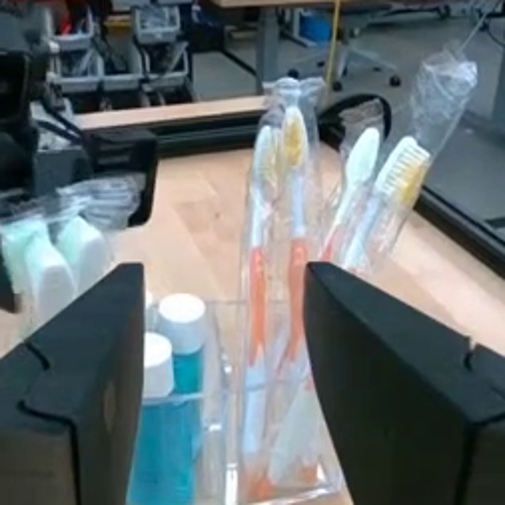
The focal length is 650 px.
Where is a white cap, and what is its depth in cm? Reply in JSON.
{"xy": [182, 310], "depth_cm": 30.5}
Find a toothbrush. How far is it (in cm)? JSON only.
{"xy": [364, 156], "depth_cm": 33.2}
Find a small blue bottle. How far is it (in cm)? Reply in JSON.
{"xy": [160, 492], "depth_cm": 30.2}
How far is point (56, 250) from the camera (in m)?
0.210
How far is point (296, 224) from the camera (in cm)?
32.9
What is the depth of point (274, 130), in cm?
33.5
